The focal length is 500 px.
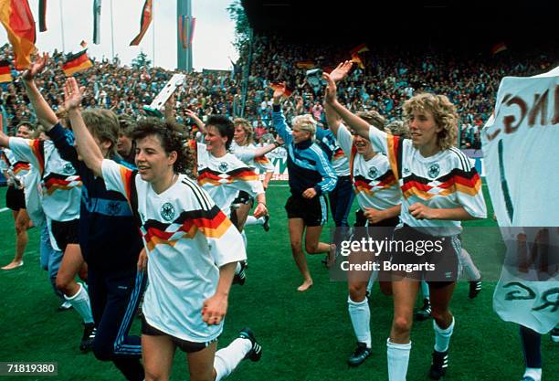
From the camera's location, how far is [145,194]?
2.87 metres

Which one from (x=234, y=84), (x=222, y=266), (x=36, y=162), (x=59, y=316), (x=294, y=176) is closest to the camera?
(x=222, y=266)

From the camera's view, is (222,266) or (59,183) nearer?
(222,266)

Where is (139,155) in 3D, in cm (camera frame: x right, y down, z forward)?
(-78, -19, 278)

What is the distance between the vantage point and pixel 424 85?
96.8 ft

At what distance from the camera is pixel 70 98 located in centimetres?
315

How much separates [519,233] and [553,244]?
0.22 m

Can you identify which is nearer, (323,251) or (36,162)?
(36,162)

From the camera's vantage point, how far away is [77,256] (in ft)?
13.8

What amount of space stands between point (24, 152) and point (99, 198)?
1.42 m

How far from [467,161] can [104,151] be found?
8.43ft

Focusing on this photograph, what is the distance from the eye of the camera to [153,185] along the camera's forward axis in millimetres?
2859

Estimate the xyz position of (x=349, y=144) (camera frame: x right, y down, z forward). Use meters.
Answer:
(0.64, -0.42, 4.58)

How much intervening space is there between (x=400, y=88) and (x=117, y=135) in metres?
25.8

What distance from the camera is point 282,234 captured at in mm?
9438

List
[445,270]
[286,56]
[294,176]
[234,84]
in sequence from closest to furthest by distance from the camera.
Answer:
[445,270]
[294,176]
[234,84]
[286,56]

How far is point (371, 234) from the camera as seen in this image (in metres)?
4.68

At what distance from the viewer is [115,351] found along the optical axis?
3.12 meters

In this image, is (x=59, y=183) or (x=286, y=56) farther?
(x=286, y=56)

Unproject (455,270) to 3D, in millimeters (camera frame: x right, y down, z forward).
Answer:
(1263, 577, 3594)

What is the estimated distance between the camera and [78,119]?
122 inches

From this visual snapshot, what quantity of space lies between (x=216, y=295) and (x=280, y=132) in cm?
447

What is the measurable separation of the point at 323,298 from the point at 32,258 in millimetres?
4699
